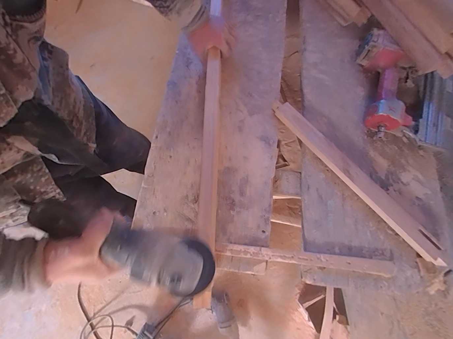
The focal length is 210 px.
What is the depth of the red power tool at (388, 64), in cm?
53.7
